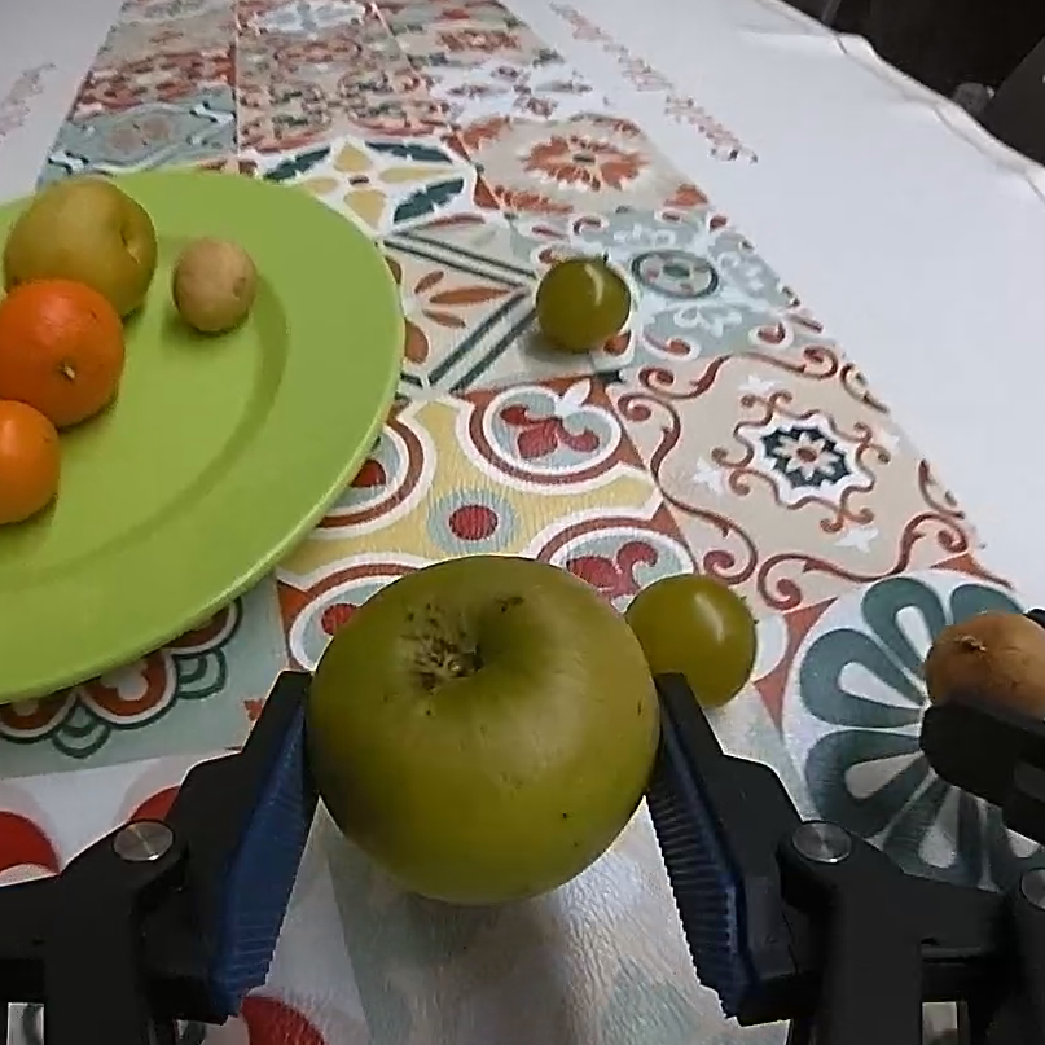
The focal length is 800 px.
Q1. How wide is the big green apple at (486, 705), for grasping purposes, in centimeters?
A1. around 4.7 cm

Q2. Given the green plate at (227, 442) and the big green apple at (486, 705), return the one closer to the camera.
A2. the big green apple

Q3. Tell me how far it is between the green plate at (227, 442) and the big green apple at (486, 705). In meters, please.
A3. around 0.132 m

